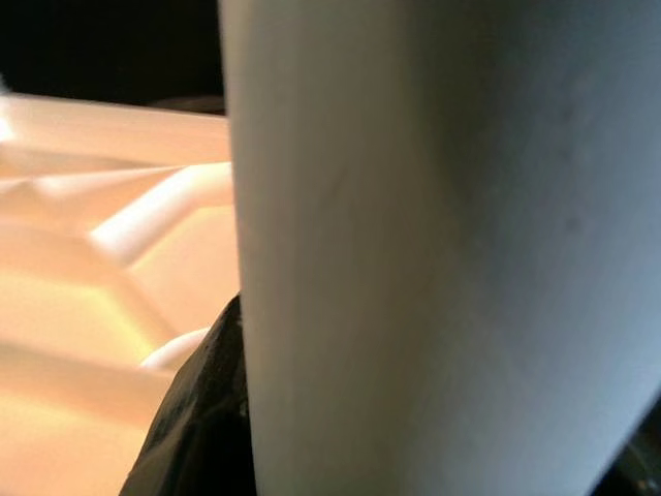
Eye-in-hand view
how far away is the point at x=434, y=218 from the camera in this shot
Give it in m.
0.046 meters
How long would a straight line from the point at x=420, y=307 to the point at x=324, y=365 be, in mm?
16 millimeters
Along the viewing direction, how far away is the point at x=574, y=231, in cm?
4.6 centimeters
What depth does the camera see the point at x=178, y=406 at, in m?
0.064 meters
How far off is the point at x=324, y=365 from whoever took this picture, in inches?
2.2 inches
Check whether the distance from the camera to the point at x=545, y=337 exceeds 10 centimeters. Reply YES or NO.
NO
